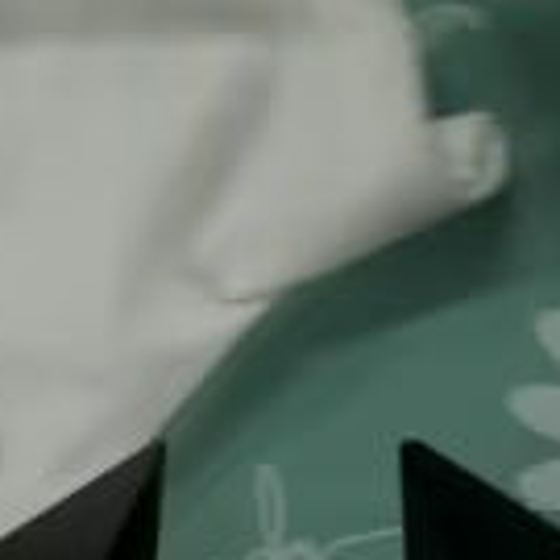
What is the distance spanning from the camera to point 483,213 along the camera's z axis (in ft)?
0.749

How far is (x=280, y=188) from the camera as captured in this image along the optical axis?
25.6 cm

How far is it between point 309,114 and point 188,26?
0.041 metres

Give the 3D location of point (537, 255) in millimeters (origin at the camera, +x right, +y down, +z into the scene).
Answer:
(61, -6, 225)

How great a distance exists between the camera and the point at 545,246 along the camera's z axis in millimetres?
223

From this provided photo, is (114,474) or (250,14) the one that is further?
(250,14)

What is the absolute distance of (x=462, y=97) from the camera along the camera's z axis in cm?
22.3

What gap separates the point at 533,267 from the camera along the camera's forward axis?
22.6cm

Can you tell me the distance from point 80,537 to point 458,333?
5.00 inches

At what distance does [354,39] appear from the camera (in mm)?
232

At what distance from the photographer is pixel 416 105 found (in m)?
0.228

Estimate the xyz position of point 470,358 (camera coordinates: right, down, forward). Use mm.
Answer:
(49, 20, 243)

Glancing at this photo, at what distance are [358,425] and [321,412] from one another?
0.012 meters

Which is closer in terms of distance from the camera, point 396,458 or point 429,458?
point 429,458

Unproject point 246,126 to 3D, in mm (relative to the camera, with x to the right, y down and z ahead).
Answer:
(-9, -41, 257)

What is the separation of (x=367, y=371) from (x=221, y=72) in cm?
9.0

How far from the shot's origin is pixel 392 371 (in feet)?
0.841

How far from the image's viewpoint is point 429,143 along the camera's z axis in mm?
228

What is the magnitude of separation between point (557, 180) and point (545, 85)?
0.022 meters

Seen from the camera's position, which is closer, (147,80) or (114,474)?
(114,474)

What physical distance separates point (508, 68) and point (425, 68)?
0.066 feet
